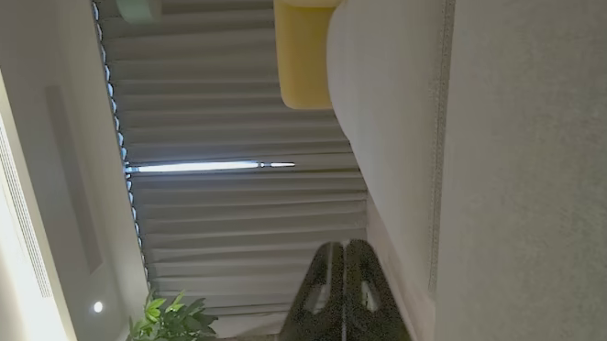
Q1. What's the straight distance from the spot at pixel (75, 107) over to the pleated curtain at (229, 219)? No need to be exact.
A1. 1.5 m

Q2. Need to know if the spot at pixel (147, 327) is further from the camera than the pleated curtain at (229, 219).
A2. no

Q3. Estimate how far the spot at pixel (44, 61) lies from the spot at pixel (113, 168) in the physical scene. No need to be exact.
A3. 0.9 m

Q4. The spot at pixel (75, 107) — depth? No need to be exact.
A4. 3.8 m

Q5. What's the depth to the spot at pixel (44, 61)? No need to be exact.
A5. 3.4 m

